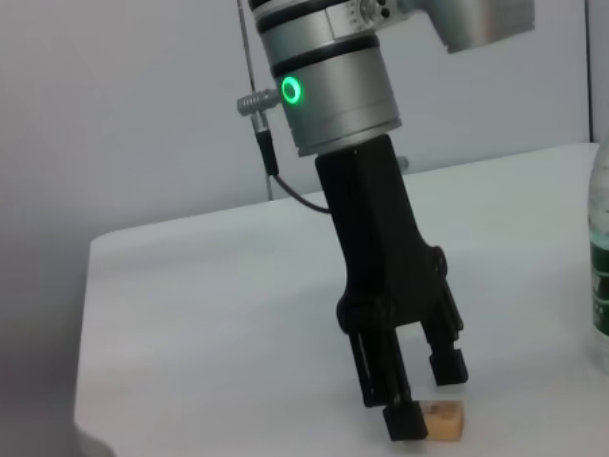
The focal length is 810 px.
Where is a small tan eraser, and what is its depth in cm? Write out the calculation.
Location: (445, 419)
Endpoints: (442, 401), (442, 441)
Size in pixels = 441 − 401 = 40 px
Real size ≈ 2.1 cm
Depth = focal length × real size / size in pixels = 810 × 2.1 / 40 = 42.5 cm
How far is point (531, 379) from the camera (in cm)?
49.0
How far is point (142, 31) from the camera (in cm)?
85.0
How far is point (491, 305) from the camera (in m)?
0.595
